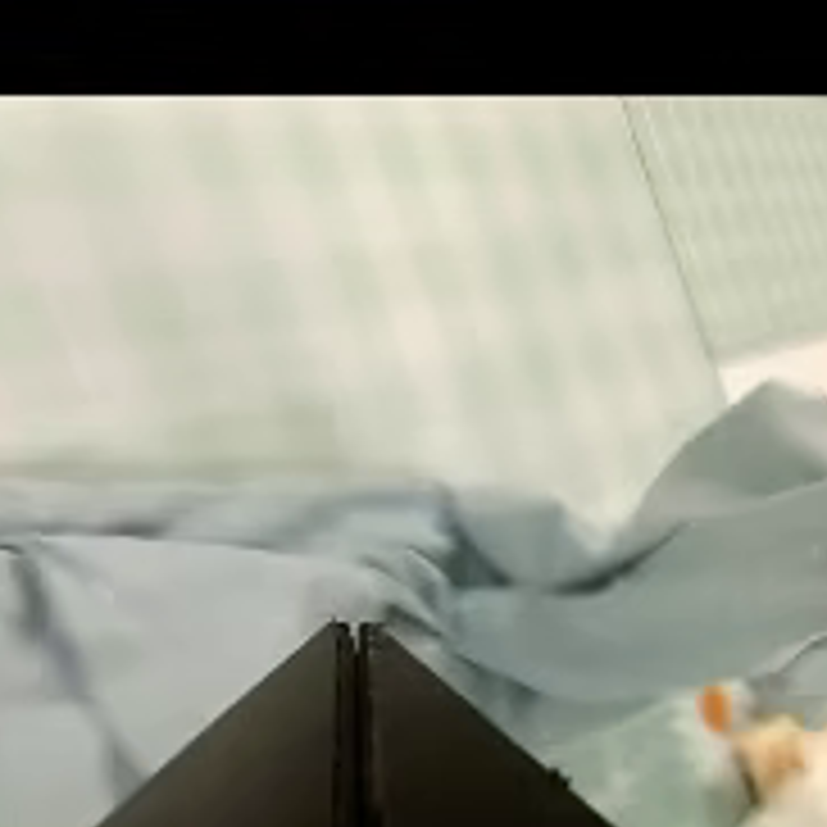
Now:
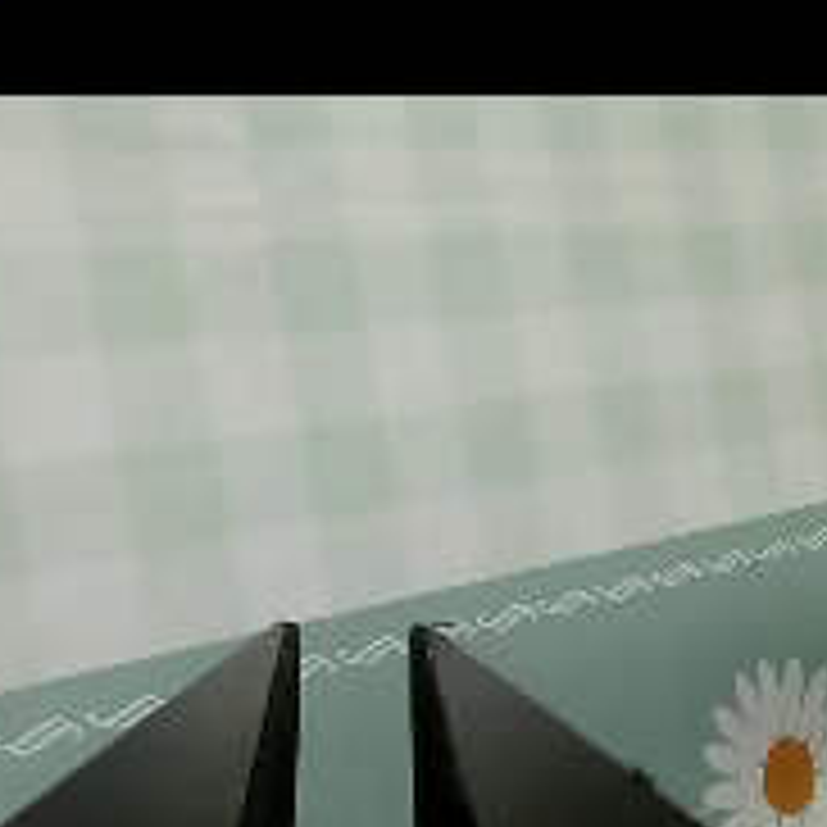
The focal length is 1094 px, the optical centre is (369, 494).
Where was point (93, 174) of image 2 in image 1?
out of view
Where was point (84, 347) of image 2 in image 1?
out of view
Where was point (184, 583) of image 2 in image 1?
out of view
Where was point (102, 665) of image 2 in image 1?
out of view
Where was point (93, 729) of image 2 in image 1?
out of view
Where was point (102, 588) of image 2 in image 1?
out of view
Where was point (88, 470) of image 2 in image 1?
out of view
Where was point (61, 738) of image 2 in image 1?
out of view
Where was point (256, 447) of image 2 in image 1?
out of view
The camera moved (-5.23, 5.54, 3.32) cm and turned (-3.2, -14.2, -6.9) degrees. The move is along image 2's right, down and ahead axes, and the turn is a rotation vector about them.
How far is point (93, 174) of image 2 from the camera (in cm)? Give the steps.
In image 1: out of view, so can't triangulate
Depth by eye ≈ 41.5 cm
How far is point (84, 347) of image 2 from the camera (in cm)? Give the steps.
In image 1: out of view, so can't triangulate
Depth by eye ≈ 40.6 cm
